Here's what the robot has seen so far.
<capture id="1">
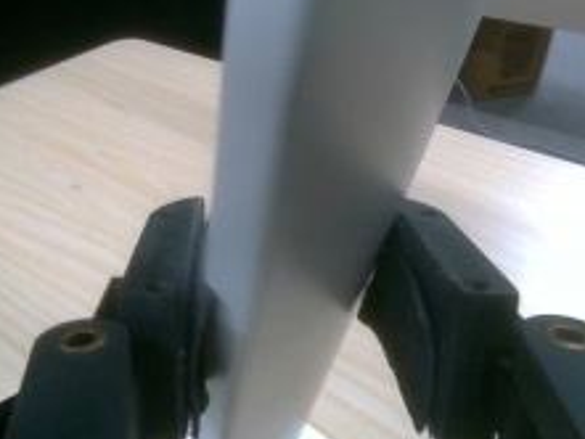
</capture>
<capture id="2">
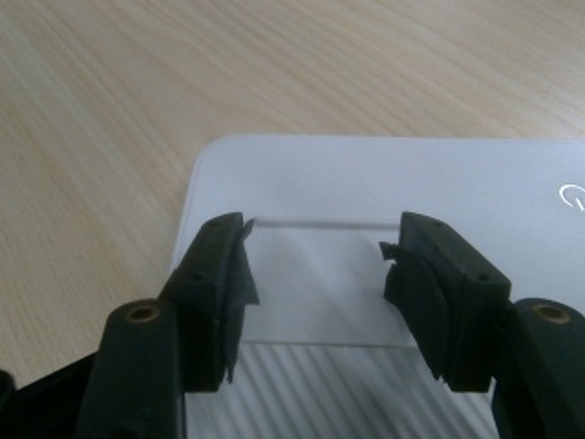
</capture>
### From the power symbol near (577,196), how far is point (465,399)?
Approx. 8.9 cm.

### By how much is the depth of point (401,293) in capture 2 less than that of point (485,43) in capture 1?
166.3 cm.

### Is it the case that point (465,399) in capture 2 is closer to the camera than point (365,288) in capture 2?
Yes.

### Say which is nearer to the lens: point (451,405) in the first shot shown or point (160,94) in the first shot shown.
Point (451,405) in the first shot shown.

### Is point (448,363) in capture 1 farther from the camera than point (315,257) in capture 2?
No.

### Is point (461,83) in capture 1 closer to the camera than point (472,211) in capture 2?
No.

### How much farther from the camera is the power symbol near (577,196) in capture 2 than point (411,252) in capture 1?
5.5 cm.

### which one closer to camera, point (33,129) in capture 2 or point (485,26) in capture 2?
Point (33,129) in capture 2.

